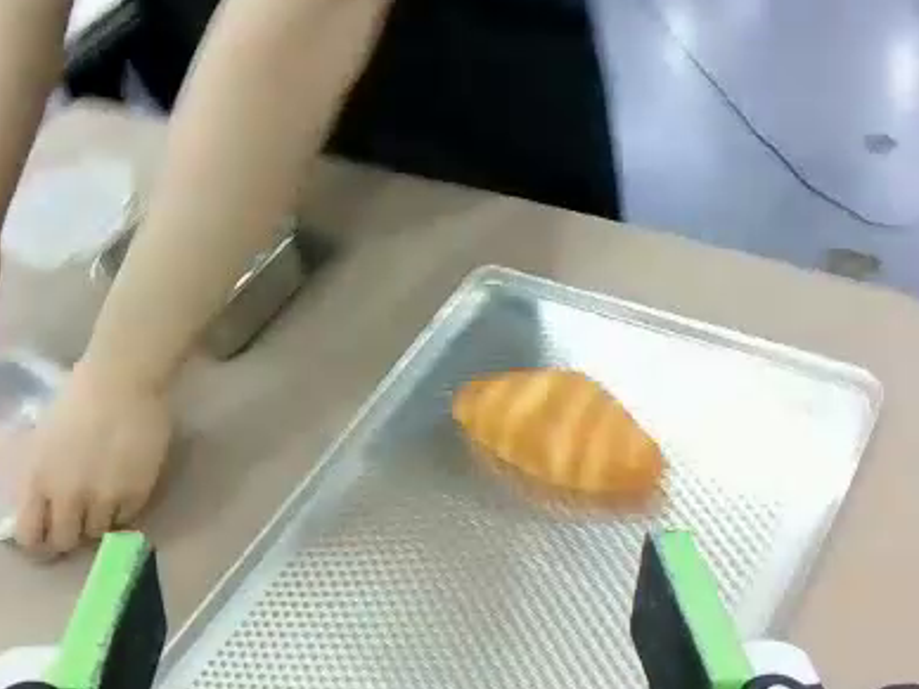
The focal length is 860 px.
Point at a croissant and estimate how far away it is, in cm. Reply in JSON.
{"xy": [562, 429], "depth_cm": 47.8}
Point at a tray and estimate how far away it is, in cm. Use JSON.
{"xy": [422, 668], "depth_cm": 44.8}
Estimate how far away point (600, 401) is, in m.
0.487
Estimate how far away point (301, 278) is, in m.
0.702
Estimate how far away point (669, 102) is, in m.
2.174
